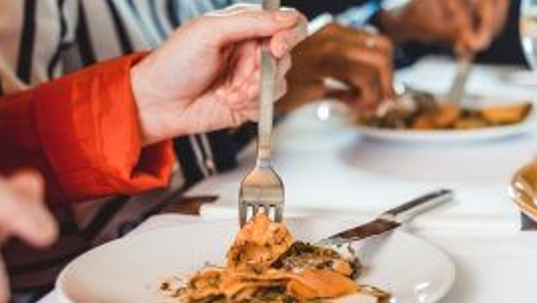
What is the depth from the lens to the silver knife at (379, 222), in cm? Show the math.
Edge pixels: (330, 245), (453, 191)
Actual size parallel to the image plane ~ 10.6 cm
Size in pixels = sqrt((453 - 330)**2 + (245 - 191)**2) = 134 px
Focal length ~ 1080 px
Distance = focal length * actual size / size in pixels = 1080 * 10.6 / 134 = 85.4 cm
